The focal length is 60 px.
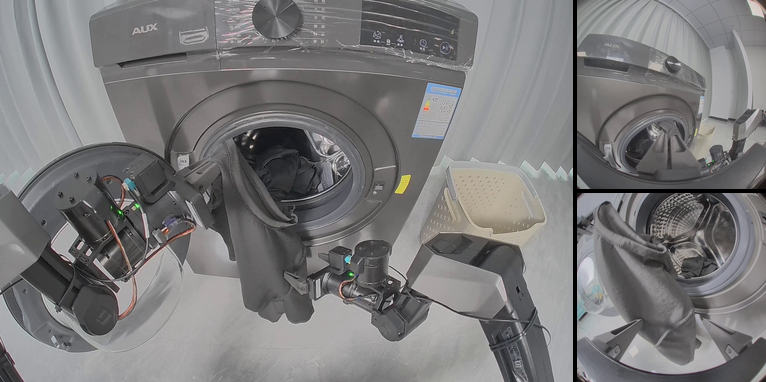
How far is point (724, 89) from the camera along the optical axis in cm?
196.7

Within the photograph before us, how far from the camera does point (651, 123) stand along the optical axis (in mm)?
180

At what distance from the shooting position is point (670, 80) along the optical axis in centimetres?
21.3

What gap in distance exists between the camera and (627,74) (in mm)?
132

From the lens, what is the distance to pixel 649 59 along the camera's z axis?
0.528 feet

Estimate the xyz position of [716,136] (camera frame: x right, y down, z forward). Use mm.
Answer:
(913, 835, 986)

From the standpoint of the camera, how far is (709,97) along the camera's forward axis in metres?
2.087

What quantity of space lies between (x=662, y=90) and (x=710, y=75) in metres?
2.620

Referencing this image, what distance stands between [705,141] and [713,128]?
0.350m

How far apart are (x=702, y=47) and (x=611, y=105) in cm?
272.9

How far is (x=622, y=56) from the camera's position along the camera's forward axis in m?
0.113

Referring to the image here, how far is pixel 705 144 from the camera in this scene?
1.711 feet

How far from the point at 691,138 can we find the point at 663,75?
0.394m

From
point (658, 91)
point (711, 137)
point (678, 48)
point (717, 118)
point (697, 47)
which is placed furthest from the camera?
point (717, 118)

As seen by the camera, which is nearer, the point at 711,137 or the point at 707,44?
the point at 711,137

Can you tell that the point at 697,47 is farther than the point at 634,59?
Yes

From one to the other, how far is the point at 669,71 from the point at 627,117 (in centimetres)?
18.9

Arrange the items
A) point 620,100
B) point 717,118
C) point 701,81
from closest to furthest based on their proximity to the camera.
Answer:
point 620,100 < point 701,81 < point 717,118

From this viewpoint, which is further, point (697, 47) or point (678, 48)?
point (697, 47)

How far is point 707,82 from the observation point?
1.978 meters

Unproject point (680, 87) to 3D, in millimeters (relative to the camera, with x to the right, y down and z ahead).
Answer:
(34, -29, 245)

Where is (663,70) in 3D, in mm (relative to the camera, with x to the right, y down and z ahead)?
(-25, -75, 187)

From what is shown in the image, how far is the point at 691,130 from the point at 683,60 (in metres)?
1.173
